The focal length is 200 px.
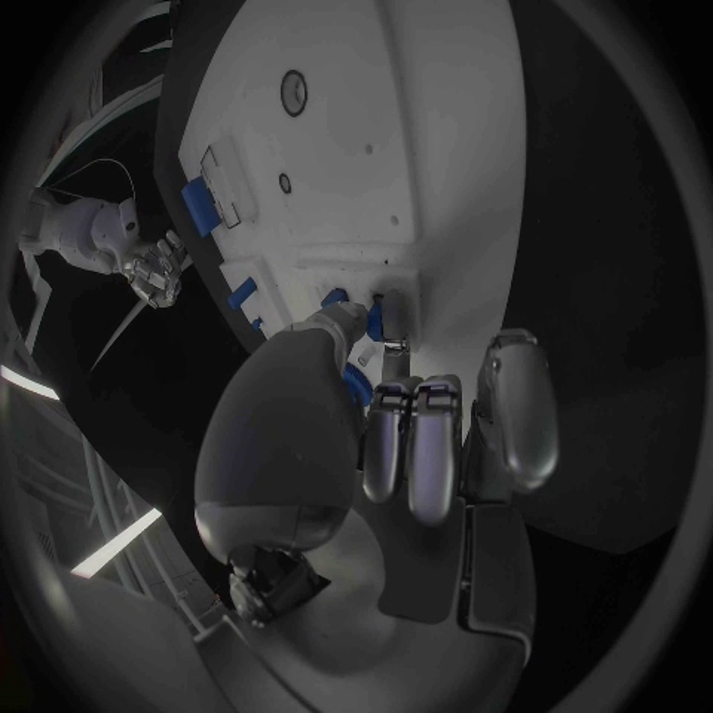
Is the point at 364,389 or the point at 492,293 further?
the point at 364,389

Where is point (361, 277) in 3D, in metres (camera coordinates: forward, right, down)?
(0.131, 0.001, -0.043)

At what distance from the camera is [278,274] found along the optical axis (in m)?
0.202

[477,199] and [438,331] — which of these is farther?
[438,331]

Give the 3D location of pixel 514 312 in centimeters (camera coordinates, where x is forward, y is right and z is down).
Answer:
(9.0, 8.4, -1.9)

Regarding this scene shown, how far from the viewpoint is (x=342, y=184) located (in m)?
0.095

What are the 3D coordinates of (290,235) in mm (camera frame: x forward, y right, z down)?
(144, -57, -78)

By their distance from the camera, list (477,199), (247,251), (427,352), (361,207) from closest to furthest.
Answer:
(477,199) < (361,207) < (427,352) < (247,251)

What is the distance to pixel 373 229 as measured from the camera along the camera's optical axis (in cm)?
10.3

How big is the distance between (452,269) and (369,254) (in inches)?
2.13

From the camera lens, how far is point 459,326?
11.9 centimetres

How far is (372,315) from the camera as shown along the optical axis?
13.1 cm

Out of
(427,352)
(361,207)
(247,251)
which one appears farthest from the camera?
(247,251)

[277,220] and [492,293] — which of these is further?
[277,220]

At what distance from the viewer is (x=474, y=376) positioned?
136 mm

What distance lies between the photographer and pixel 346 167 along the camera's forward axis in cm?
8.7

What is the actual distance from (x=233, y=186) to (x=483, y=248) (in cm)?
19.5

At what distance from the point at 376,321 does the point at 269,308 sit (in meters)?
0.169

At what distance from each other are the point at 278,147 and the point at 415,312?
12.7 cm

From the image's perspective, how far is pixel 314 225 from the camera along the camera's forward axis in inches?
4.90

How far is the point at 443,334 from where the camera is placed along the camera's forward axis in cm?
13.1

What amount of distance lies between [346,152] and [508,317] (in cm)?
11.2

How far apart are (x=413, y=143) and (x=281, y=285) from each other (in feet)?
0.602
